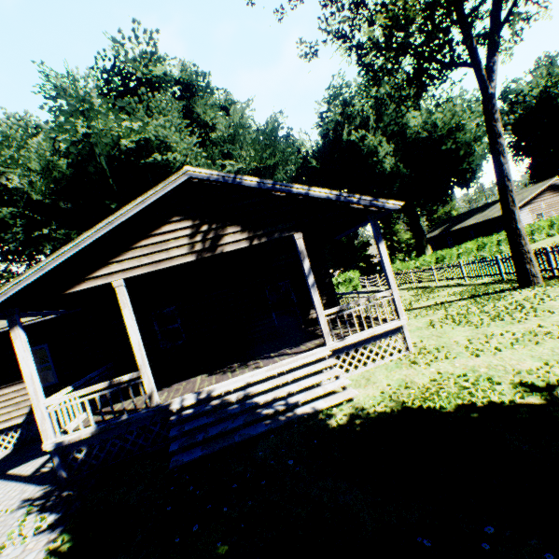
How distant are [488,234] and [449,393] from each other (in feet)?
131

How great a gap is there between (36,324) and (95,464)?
673 cm

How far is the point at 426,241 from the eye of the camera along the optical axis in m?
42.8

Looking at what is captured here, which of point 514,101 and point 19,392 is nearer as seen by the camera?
point 19,392

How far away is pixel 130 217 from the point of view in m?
7.47

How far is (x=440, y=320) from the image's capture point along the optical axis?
38.9 ft

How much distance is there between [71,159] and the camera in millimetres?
20583

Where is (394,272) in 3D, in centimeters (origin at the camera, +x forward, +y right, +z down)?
(2552, 980, -58)

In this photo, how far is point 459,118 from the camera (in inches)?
1143

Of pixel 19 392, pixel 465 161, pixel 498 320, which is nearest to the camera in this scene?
pixel 498 320

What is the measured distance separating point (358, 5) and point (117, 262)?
12392mm

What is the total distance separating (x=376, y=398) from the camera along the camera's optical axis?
22.9 feet

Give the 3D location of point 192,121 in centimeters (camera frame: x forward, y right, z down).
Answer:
(2802, -805, -1455)

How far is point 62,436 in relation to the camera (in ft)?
24.0

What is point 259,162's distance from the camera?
91.5 ft

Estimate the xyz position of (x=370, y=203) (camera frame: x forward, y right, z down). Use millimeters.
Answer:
(8681, 2614, -2165)

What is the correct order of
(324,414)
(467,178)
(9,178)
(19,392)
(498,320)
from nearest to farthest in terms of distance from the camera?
(324,414) < (498,320) < (19,392) < (9,178) < (467,178)

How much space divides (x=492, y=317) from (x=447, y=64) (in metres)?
10.9

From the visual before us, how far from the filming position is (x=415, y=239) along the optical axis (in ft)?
142

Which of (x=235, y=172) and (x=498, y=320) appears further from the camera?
(x=235, y=172)

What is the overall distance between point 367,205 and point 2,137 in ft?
102

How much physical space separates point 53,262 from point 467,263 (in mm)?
19929

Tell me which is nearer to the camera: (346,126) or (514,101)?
(346,126)
